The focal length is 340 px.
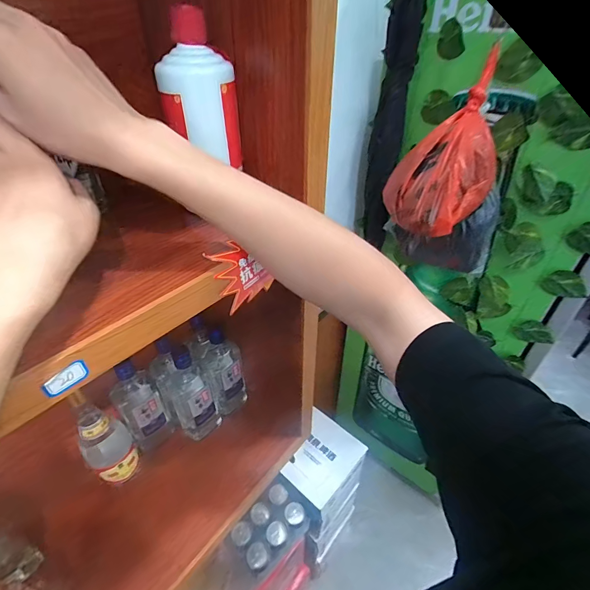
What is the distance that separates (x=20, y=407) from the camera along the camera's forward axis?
0.711ft

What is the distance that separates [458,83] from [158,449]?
0.94 m

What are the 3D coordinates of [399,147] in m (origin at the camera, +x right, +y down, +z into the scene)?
(0.254, -0.359, 0.819)

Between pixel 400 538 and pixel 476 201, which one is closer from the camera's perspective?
pixel 476 201

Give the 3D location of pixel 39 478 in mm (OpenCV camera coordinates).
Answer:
(-441, 316, 579)

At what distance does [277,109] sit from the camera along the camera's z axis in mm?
344

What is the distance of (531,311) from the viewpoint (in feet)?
2.62

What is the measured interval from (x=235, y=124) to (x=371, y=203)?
25.13 inches

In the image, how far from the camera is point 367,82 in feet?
2.68

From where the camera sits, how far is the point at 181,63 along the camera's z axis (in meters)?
0.32

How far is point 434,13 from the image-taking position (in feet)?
2.19

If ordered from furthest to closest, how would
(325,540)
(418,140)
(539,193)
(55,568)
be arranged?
1. (325,540)
2. (418,140)
3. (539,193)
4. (55,568)

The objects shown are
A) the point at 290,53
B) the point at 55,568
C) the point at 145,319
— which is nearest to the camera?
the point at 145,319

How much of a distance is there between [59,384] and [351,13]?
93.1 cm

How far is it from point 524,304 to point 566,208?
0.741ft

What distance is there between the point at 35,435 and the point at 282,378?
1.476 feet

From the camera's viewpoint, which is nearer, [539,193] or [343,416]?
[539,193]

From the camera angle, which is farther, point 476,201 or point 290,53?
point 476,201

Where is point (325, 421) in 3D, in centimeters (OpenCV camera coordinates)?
(10.0, 40.7, 108.3)

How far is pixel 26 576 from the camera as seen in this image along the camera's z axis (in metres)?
0.51

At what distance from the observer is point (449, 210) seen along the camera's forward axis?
0.61 meters

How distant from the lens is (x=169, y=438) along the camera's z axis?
2.248 feet

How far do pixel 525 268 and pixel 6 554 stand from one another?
1.06 meters
